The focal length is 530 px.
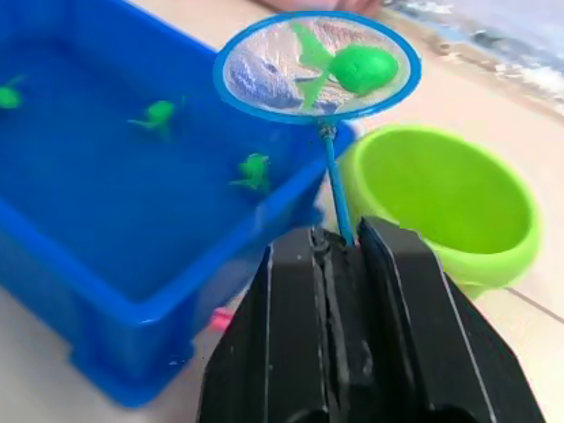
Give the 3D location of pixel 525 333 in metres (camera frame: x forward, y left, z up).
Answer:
(0.335, -0.157, -0.079)

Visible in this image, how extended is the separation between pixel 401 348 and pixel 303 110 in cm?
14.0

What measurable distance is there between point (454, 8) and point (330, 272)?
2.315ft

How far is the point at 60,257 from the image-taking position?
0.231m

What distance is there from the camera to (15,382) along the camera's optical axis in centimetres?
26.1

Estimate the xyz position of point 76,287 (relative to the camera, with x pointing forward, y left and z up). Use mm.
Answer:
(226, 85, -31)

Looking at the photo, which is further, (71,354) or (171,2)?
(171,2)

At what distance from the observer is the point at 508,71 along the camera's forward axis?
59.7 cm

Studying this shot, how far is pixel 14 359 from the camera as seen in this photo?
10.57 inches

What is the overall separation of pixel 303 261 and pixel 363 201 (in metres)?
0.188

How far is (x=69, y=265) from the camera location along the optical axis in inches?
9.04

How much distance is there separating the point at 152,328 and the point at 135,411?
5.9 cm

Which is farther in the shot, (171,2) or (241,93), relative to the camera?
(171,2)

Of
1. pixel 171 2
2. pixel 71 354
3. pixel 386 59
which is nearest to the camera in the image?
pixel 386 59

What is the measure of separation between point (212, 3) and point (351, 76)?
43.5cm

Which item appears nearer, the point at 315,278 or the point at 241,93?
the point at 315,278

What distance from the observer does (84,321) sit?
245 millimetres

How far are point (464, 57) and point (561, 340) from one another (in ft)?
1.225

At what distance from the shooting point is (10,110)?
1.178 ft

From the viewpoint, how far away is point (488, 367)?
0.060 meters

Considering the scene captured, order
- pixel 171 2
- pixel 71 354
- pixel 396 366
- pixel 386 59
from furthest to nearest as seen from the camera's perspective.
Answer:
pixel 171 2 > pixel 71 354 > pixel 386 59 > pixel 396 366

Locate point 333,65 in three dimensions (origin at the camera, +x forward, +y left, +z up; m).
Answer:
(0.200, -0.020, 0.055)

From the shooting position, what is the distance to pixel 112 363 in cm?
26.3
